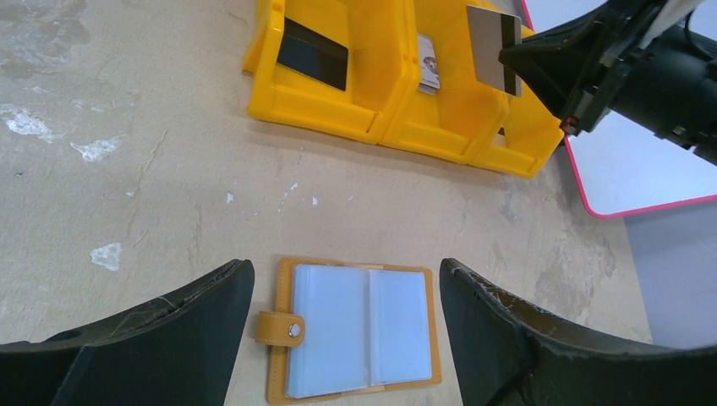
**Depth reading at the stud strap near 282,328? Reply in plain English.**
The camera is separated from the stud strap near 282,328 by 9.8 in.

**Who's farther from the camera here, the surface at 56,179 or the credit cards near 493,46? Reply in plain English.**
For the surface at 56,179 versus the credit cards near 493,46, the deeper object is the credit cards near 493,46.

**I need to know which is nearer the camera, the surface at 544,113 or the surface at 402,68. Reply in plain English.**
Checking the surface at 544,113 against the surface at 402,68, the one with less depth is the surface at 402,68.

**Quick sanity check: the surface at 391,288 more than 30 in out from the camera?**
No.

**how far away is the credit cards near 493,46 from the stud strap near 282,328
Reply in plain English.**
Measured point to point, the stud strap near 282,328 and the credit cards near 493,46 are 11.3 in apart.

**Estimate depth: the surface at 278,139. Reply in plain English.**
The surface at 278,139 sits 12.1 in from the camera.

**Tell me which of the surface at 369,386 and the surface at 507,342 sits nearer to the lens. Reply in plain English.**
Between the surface at 369,386 and the surface at 507,342, the lens is nearest to the surface at 507,342.

